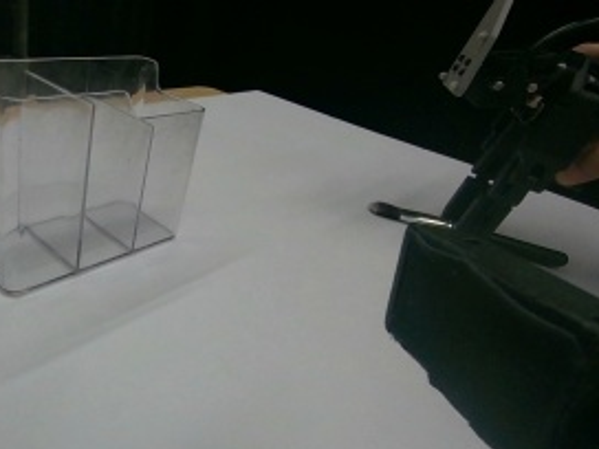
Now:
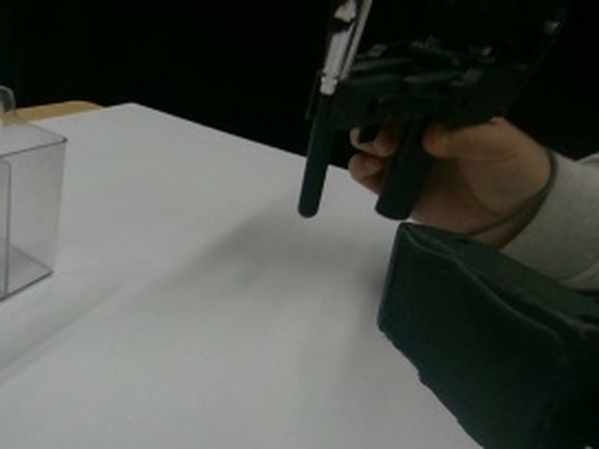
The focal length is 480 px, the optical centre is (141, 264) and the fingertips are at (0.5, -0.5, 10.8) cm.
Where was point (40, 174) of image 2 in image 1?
[177, 141]
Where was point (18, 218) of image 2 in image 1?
[152, 182]
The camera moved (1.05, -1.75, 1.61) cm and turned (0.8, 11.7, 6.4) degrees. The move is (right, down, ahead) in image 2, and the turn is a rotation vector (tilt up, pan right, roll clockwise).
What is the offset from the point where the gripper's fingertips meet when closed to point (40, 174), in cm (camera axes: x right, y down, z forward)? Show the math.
Match in image 1: (177, 141)
Lens distortion: small
With the camera's turn undone = (177, 141) rotated by (-0.8, -11.7, -6.4) degrees = (65, 149)
Parallax in x = 65 − 40 = 25 px
Pixels from centre = 65 − 141 = -76 px
Depth = (focal length × move right − pixels from centre × move ahead) / parallax = (480 × 1.05 − (-76) × 1.61) / 25 = (504 − (-122.36)) / 25 = 626.36 / 25 = 25.1 cm
Right of the camera = (x − centre x) × depth / focal length = (40 − 141) × 25.1 / 480 = -5.3 cm
Down from the camera = (y − centre y) × depth / focal length = (174 − 264) × 25.1 / 480 = -4.7 cm
From the fingertips = (right, down, depth) − fingertips = (-5.3, -4.7, 25.1) − (0.5, -0.5, 10.8) = (-5.8, -4.2, 14.3) cm
Between the fingers? no
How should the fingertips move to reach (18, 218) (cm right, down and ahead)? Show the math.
Match in image 1: (152, 182)
Lens distortion: small
With the camera's turn undone = (152, 182) rotated by (-0.8, -11.7, -6.4) degrees = (44, 192)
Parallax in x = 44 − 18 = 26 px
Pixels from centre = 44 − 141 = -97 px
Depth = (focal length × move right − pixels from centre × move ahead) / parallax = (480 × 1.05 − (-97) × 1.61) / 26 = (504 − (-156.17)) / 26 = 660.17 / 26 = 25.4 cm
Right of the camera = (x − centre x) × depth / focal length = (18 − 141) × 25.4 / 480 = -6.5 cm
Down from the camera = (y − centre y) × depth / focal length = (218 − 264) × 25.4 / 480 = -2.4 cm
From the fingertips = (right, down, depth) − fingertips = (-6.5, -2.4, 25.4) − (0.5, -0.5, 10.8) = (-7.0, -1.9, 14.6) cm
Between the fingers? no
